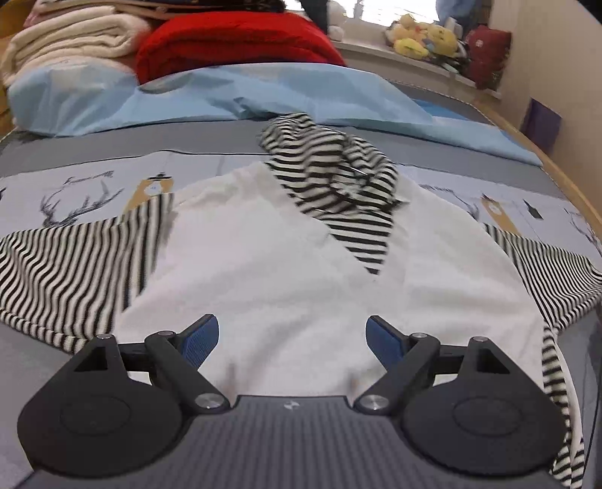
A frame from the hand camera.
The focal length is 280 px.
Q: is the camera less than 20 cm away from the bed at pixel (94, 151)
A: no
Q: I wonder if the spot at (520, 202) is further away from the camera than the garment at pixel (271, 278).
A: yes
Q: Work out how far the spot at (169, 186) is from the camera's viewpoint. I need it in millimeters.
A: 403 mm
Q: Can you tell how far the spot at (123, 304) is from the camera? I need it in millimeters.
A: 246 mm
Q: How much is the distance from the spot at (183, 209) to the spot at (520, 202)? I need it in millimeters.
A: 705 mm
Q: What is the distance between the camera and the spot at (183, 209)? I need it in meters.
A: 0.358 m
